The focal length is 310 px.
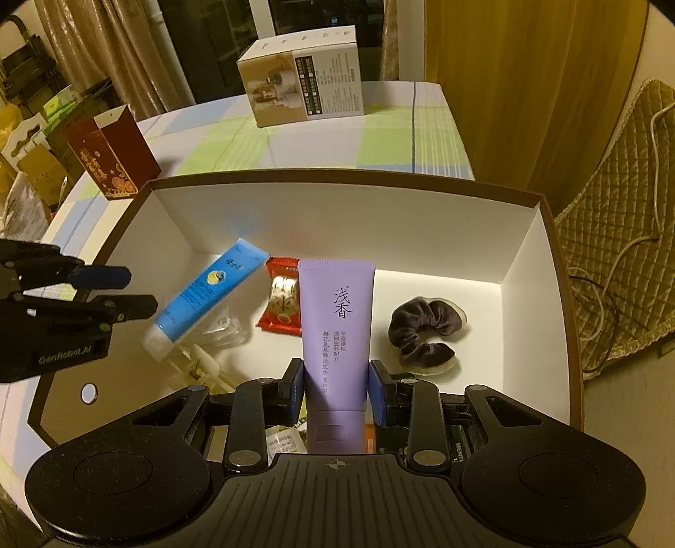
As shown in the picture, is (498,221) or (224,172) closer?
(498,221)

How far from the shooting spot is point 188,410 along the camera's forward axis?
0.074 metres

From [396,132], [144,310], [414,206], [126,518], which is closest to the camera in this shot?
[126,518]

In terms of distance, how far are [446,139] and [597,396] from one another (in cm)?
74.5

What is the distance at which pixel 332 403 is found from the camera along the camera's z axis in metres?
0.130

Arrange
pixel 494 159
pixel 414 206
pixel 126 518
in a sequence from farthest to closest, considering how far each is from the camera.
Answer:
pixel 494 159 > pixel 414 206 > pixel 126 518

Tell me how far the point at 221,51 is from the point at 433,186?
233.3 cm

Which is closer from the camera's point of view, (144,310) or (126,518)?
(126,518)

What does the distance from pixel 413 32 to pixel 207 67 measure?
64.93 inches

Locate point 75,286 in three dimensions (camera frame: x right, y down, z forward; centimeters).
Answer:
(-18.7, -0.6, 16.9)

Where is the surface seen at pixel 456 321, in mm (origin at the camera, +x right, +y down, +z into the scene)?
(93, 21, 233)

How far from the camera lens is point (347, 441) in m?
0.127

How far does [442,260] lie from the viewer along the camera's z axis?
26.5 centimetres

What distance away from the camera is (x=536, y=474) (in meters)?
0.046

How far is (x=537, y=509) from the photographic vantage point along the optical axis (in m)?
0.037

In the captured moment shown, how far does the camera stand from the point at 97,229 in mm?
412

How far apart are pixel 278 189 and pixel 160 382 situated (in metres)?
0.213

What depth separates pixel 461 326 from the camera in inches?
9.32

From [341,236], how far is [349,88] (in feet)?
0.979

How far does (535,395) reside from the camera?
0.164 meters

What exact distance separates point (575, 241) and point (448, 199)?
63.8 centimetres

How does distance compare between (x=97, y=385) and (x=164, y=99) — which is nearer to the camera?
(x=97, y=385)

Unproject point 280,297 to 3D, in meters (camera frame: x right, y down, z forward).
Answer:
(-0.048, 0.003, 0.269)
